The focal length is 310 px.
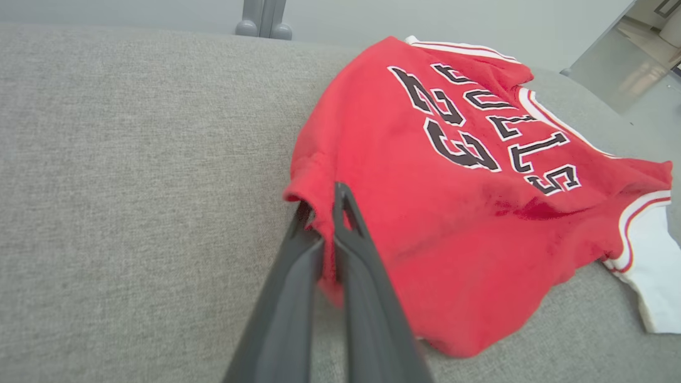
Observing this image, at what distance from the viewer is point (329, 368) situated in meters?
0.135

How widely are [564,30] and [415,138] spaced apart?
0.941 metres

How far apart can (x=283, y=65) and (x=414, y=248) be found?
0.632 feet

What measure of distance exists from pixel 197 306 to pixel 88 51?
0.667ft

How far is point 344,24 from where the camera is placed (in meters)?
0.608

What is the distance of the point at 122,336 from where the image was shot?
114mm

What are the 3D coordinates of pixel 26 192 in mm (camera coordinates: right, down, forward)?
(-148, 1, 129)

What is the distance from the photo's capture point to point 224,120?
0.195m

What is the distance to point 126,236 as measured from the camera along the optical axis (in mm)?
134

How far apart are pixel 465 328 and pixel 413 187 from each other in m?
0.076

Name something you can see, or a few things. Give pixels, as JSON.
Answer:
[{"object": "floor", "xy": [637, 73]}]

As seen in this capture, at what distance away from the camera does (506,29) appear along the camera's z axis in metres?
0.768

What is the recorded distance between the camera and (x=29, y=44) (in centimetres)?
18.7

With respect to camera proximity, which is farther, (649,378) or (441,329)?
(649,378)

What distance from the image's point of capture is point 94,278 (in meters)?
0.121

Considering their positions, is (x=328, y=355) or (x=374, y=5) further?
(x=374, y=5)

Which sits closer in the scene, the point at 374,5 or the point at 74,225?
the point at 74,225

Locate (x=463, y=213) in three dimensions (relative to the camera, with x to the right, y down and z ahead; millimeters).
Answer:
(71, 13, 185)
